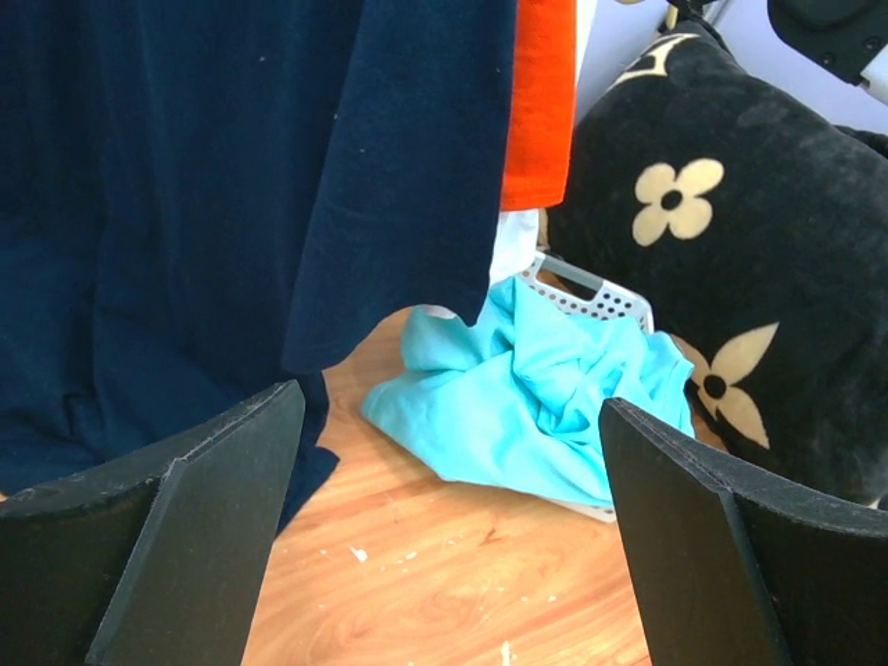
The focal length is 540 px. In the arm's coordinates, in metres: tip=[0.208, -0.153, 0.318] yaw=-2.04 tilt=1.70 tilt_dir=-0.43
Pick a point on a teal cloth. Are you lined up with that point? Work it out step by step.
Teal cloth: at (494, 403)
Spot straight below the gripper: below the image
Offset right in the image ≈ 0.103 m
Offset up in the image ≈ 0.199 m
Image right, in the arm's axes = (cos(yaw), sin(yaw)) = (cos(-2.04), sin(-2.04)) = (-0.452, -0.892)
Image up, in the arm's axes = (-sin(yaw), cos(yaw)) = (0.892, -0.452)
Move = offset right × image right + offset up × image up = 0.103 × (-0.452, -0.892) + 0.199 × (0.892, -0.452) = (0.131, -0.182) m
New position = tip + move = (0.208, -0.153) + (0.131, -0.182) = (0.339, -0.335) m
Distance to move = √(0.131² + (-0.182)²) = 0.224 m
Lined up (within 0.02 m)? 0.224 ≥ 0.02, so no
